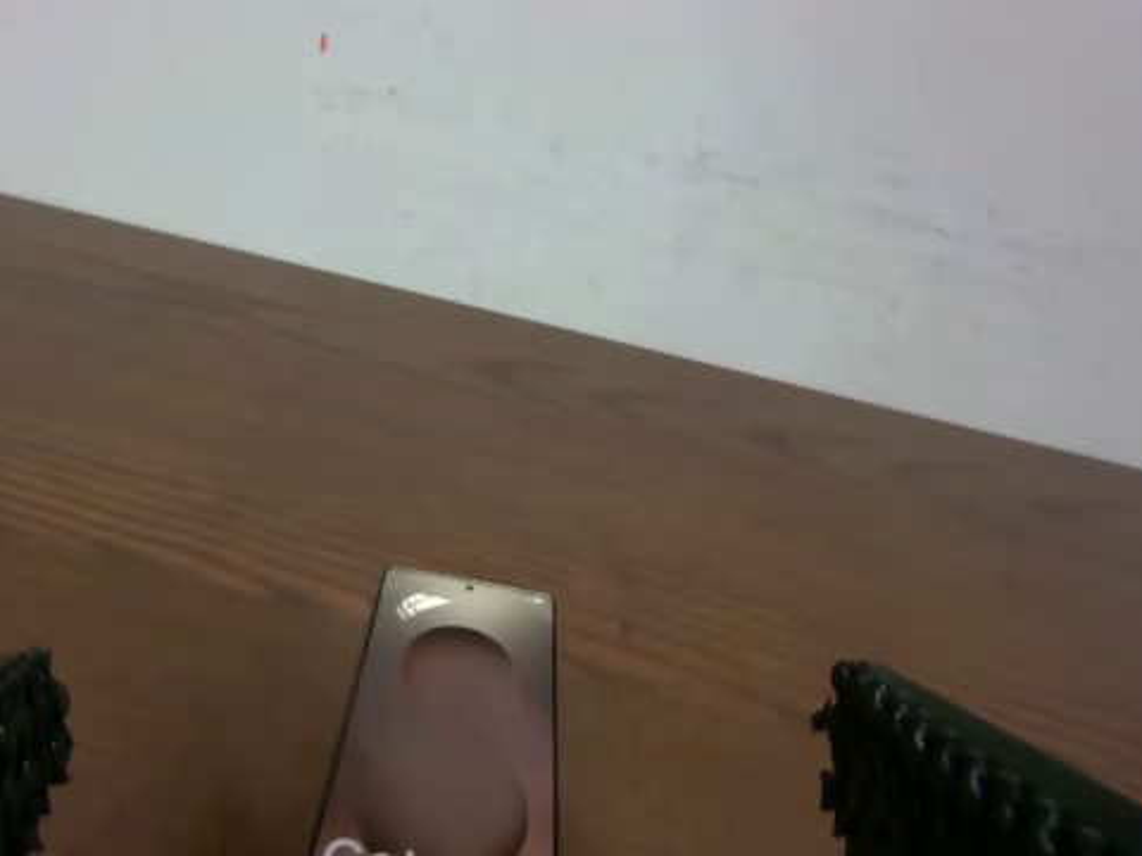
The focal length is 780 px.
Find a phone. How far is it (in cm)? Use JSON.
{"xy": [441, 783], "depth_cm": 26.1}
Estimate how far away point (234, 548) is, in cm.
34.1
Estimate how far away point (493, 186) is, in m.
0.572
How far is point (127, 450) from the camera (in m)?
0.383
